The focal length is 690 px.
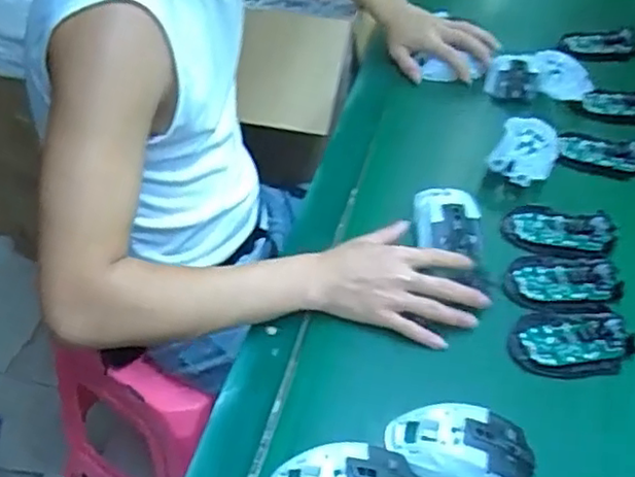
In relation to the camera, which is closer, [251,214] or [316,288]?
[316,288]

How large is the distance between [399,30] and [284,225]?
1.050 feet

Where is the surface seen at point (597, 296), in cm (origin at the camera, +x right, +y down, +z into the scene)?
(27.8, 5.9, 71.8)

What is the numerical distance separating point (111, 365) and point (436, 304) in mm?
508

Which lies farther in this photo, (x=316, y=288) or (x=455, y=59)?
(x=455, y=59)

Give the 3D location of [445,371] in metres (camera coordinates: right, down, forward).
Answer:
(0.118, 0.125, 0.655)

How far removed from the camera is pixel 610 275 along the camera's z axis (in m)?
0.738

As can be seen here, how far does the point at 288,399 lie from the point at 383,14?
63.4 centimetres

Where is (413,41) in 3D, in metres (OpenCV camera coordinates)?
(0.131, -0.275, 0.991)

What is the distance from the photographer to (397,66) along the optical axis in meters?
1.031

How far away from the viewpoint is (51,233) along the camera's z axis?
0.580 metres

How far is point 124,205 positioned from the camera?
0.592 metres

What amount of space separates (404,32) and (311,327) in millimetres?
515

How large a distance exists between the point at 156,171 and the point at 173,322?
19.9 centimetres

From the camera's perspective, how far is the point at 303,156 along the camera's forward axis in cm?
102.5

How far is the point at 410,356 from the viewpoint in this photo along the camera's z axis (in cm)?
66.1

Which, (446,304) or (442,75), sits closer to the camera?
(446,304)

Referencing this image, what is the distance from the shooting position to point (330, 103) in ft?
3.730

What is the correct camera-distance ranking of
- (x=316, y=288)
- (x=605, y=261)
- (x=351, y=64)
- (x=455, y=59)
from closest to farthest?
(x=316, y=288) < (x=605, y=261) < (x=455, y=59) < (x=351, y=64)

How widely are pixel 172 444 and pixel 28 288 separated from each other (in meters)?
1.002

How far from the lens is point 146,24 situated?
58.0 centimetres

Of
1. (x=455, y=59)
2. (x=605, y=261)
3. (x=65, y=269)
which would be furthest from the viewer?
(x=455, y=59)

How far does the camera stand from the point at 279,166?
104.8cm
